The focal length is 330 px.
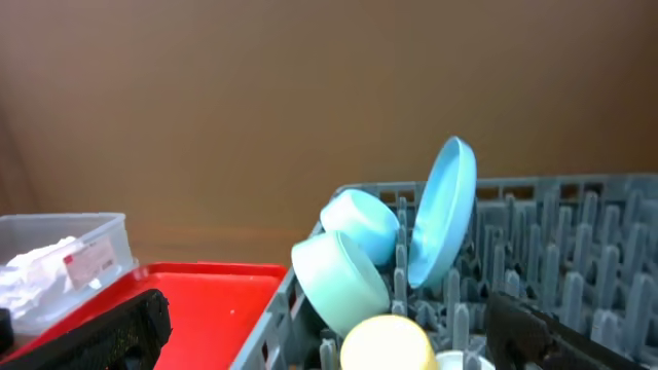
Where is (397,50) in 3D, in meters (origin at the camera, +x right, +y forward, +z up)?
(0.113, 0.525, 0.210)

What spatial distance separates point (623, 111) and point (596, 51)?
0.321 feet

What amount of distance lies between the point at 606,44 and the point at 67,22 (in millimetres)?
935

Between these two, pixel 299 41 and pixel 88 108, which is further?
pixel 88 108

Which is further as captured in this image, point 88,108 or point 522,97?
point 88,108

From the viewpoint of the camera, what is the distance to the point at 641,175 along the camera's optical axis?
49.0 cm

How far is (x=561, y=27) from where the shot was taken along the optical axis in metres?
0.459

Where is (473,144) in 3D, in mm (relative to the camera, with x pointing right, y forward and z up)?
(243, 547, 65)

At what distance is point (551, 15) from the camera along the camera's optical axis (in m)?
0.458

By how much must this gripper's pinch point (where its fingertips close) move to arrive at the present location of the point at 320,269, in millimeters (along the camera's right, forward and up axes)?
(-5, 213, -44)

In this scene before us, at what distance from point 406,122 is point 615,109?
0.297m

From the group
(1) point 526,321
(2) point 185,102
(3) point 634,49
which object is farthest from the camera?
(2) point 185,102

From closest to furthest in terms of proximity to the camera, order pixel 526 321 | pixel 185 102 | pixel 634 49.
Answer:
pixel 526 321, pixel 634 49, pixel 185 102

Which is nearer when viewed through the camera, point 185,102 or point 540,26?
point 540,26

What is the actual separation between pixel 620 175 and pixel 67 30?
1026mm

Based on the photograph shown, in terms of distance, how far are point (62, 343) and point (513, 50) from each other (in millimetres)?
580

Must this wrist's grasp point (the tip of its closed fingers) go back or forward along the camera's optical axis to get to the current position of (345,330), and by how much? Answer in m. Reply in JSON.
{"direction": "forward", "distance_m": 0.204}

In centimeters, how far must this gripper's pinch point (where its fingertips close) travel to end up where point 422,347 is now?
13.7

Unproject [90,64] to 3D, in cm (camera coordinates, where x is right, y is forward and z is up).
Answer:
(-48.4, 68.0, 24.7)

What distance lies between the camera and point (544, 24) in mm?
463

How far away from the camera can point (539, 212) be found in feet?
1.721

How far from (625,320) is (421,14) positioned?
1.472ft

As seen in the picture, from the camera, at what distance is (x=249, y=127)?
63.6 centimetres

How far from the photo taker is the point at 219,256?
615 millimetres

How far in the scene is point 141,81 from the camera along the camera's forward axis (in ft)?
2.179

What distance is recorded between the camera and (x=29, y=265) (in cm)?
43.7

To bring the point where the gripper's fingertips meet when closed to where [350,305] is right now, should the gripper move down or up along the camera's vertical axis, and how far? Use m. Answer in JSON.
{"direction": "down", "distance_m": 0.074}
